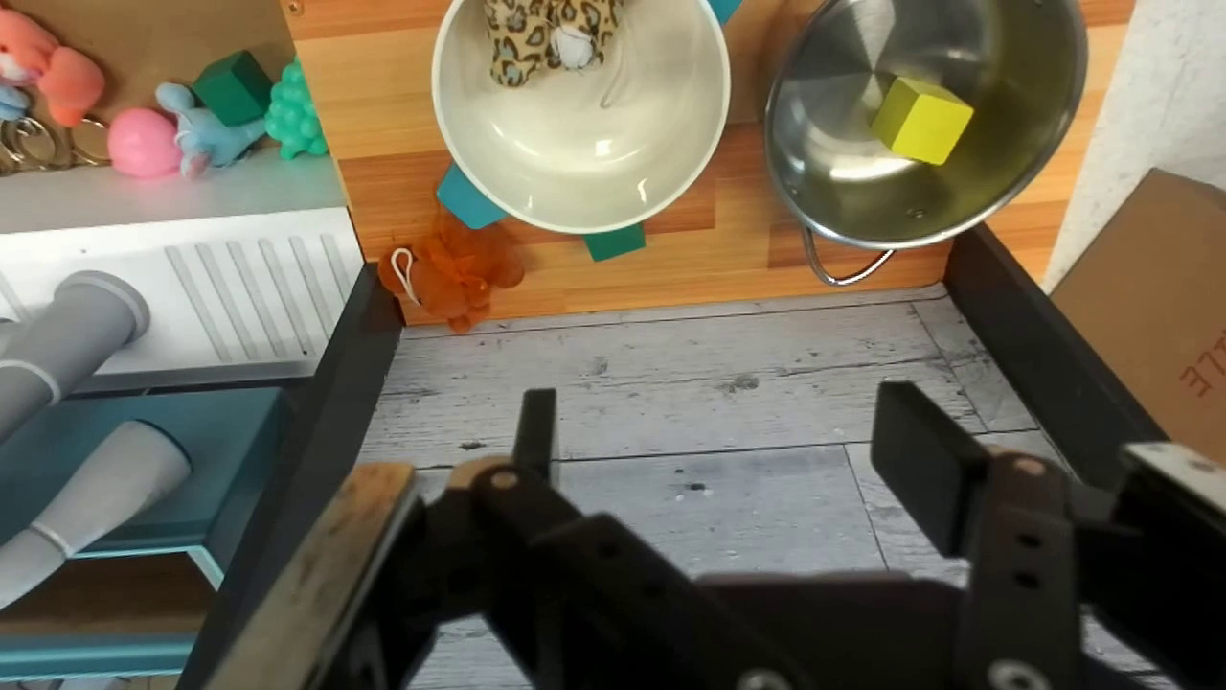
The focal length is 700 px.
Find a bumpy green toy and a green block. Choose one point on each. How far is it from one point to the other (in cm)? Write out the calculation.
Bumpy green toy: at (291, 121), depth ≈ 41.8 cm
Green block: at (232, 87), depth ≈ 41.3 cm
Difference in the image plane ≈ 3.7 cm
Depth difference = 41.8 - 41.3 = 0.5 cm
Straight-line distance = sqrt(difference in the image plane^2 + depth difference^2) = sqrt(3.7^2 + 0.5^2) = 3.7 cm
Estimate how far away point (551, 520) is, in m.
0.101
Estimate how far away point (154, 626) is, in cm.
35.4
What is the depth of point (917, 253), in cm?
39.6
